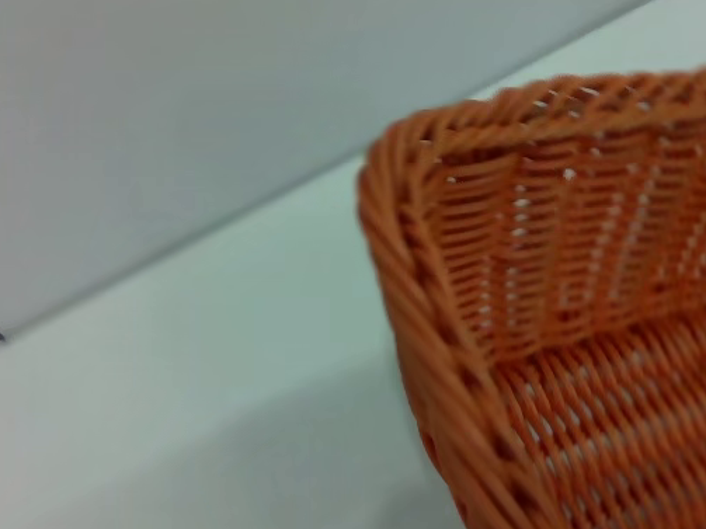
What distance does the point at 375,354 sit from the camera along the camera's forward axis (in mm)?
408

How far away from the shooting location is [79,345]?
45.1cm

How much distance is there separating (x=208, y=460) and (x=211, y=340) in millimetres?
65

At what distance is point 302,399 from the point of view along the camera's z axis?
40.4cm

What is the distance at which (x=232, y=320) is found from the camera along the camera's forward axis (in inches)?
17.28

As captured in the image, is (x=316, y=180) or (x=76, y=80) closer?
(x=76, y=80)

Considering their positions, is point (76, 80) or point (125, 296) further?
point (125, 296)

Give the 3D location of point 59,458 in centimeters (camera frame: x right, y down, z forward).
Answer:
(-14.1, 9.4, 41.6)

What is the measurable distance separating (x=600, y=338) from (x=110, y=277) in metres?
0.26

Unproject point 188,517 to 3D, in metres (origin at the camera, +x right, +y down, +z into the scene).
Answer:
(-0.074, 0.114, 0.385)

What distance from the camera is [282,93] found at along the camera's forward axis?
0.43 m

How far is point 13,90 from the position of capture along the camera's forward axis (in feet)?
1.19

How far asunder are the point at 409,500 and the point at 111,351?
17.8cm

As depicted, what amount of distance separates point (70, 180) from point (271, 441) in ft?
0.51

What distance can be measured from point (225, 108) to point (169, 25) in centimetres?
5.4

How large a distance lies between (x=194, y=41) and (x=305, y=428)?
18.3cm

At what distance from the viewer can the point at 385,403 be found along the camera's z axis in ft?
1.29

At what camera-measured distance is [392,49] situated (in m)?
0.44

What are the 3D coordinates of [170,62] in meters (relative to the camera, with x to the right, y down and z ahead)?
(-0.081, -0.090, 0.387)

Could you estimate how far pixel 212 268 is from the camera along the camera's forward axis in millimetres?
460

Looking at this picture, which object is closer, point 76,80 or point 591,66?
point 76,80
